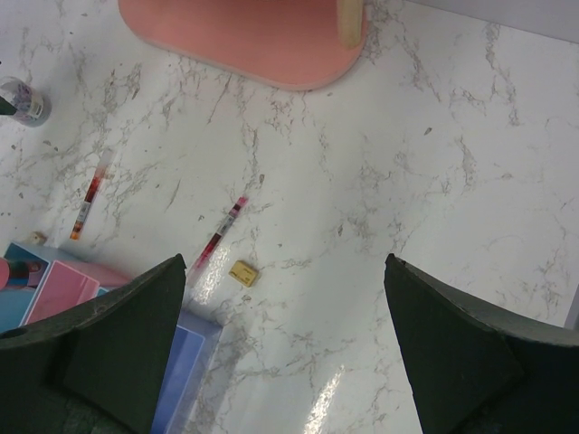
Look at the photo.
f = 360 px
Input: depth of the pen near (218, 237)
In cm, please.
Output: Measured from the camera, the pen near (218, 237) is 48.0 centimetres away.
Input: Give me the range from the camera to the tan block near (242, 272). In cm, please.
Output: Looking through the camera, the tan block near (242, 272) is about 45.8 centimetres away.
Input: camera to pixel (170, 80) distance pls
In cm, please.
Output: The camera sees pixel (170, 80) at a depth of 54.1 centimetres.
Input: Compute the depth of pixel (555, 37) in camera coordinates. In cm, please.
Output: Pixel (555, 37) sits 45.8 centimetres from the camera.
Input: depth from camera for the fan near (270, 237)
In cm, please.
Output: No fan in view, so I can't say.
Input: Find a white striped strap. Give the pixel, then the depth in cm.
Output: I'd need a view that shows the white striped strap, and this one doesn't.
